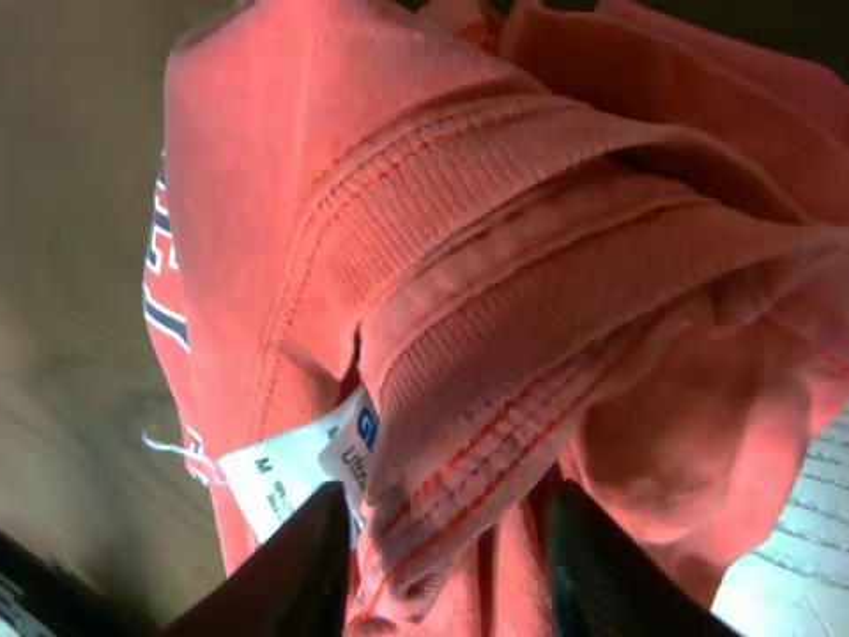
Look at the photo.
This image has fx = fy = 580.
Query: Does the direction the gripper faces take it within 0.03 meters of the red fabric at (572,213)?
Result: no
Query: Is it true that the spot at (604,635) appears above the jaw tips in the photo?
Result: no
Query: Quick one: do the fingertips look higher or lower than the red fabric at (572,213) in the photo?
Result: lower
